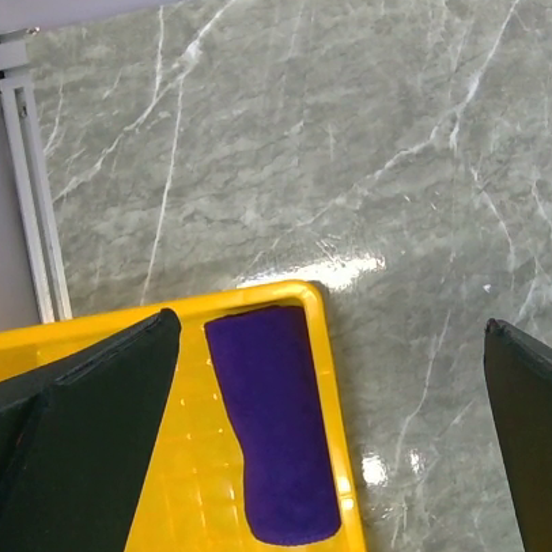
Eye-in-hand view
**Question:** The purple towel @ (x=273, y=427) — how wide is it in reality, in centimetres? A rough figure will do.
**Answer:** About 6 centimetres across.

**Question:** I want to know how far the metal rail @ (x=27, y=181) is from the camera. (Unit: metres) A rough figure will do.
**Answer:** Somewhere near 0.43 metres.

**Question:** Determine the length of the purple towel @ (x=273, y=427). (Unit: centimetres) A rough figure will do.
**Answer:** Somewhere around 16 centimetres.

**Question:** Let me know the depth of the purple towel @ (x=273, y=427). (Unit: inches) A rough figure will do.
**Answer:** 14 inches or so.

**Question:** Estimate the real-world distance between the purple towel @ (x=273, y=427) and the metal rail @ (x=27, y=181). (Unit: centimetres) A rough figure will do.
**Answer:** I get 29 centimetres.

